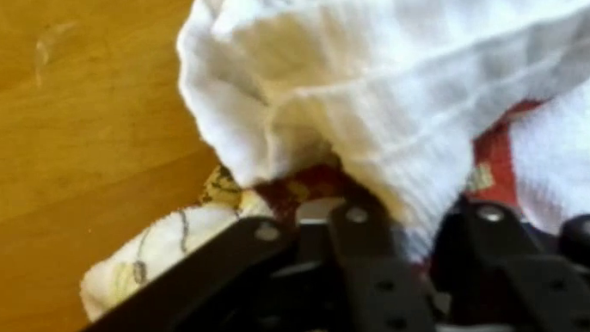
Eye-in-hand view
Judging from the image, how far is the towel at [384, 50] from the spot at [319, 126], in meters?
Straight line: 0.021m.
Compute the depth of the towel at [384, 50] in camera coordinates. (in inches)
Depth: 4.6in.
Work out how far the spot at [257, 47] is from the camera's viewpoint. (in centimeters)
Approximately 12.9cm.
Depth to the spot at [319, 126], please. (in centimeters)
Around 12.9cm.
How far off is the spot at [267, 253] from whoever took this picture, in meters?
Depth: 0.115m.
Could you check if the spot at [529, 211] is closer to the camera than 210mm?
Yes
